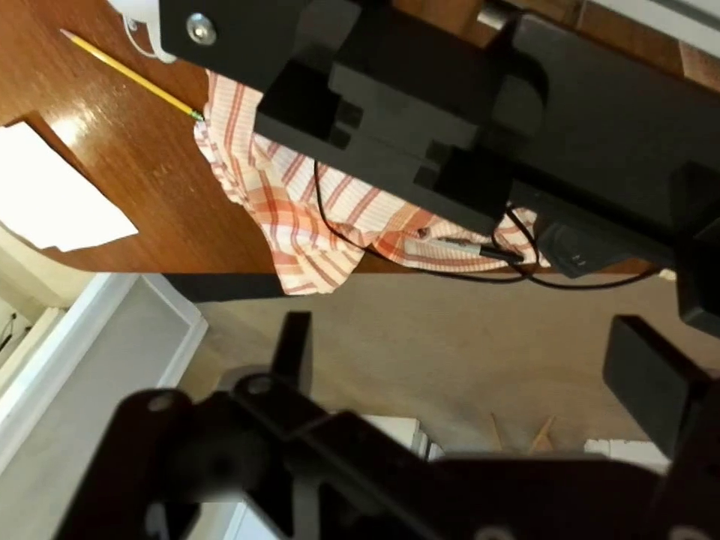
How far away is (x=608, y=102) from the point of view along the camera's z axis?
207 mm

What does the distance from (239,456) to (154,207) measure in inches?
29.74

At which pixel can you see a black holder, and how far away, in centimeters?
(394,135), 19.0 centimeters

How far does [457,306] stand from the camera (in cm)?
192.3

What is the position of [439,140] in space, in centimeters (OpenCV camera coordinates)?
(2.7, -4.4, 18.6)

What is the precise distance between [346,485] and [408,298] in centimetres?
189.3

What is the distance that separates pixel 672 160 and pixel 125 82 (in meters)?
0.59

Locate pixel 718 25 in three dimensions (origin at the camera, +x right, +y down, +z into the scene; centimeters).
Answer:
(24.7, -16.8, 38.3)

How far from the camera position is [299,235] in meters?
0.69

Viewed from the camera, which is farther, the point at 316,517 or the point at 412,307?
the point at 412,307

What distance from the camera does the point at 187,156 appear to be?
0.70 m

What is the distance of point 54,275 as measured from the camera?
253.2 centimetres

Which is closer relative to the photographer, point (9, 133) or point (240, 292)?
point (9, 133)

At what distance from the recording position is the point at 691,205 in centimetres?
22.9

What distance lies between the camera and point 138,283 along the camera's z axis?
2532 millimetres

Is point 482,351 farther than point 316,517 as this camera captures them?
Yes

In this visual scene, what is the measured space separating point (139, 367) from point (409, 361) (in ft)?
4.06

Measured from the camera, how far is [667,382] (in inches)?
5.12
